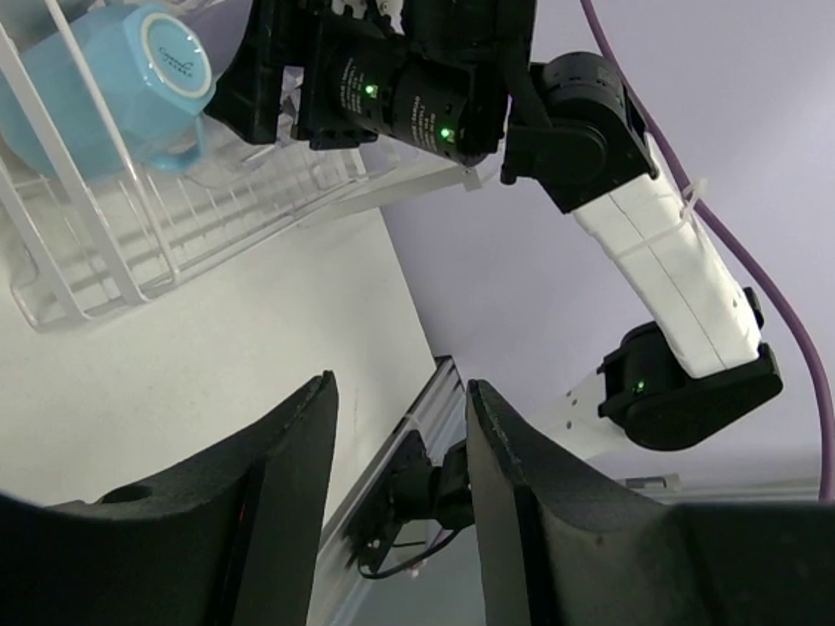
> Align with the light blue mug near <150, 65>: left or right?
left
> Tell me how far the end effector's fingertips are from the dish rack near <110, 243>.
24.9cm
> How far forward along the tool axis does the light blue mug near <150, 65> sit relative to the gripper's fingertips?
21.5cm
